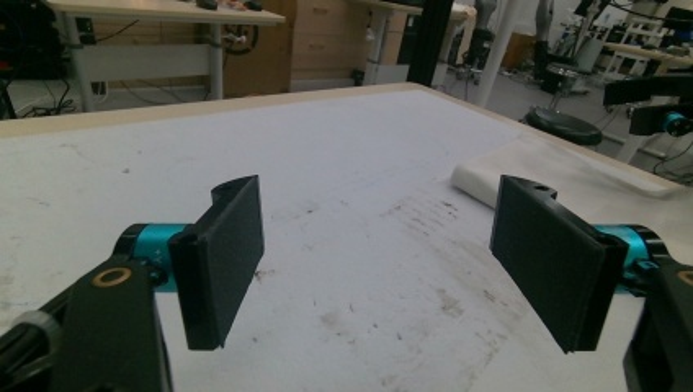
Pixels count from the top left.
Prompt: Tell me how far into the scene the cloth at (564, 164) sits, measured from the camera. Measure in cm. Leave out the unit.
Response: 43.8

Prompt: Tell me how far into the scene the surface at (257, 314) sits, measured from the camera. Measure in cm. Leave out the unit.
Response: 18.8

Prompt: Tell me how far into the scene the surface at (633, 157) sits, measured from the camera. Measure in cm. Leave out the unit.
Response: 286.4

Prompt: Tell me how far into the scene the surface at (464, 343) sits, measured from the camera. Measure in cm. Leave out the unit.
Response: 19.3

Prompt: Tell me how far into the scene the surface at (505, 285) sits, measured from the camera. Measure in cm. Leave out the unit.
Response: 23.9

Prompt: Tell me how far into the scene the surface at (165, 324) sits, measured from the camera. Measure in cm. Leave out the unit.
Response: 17.4

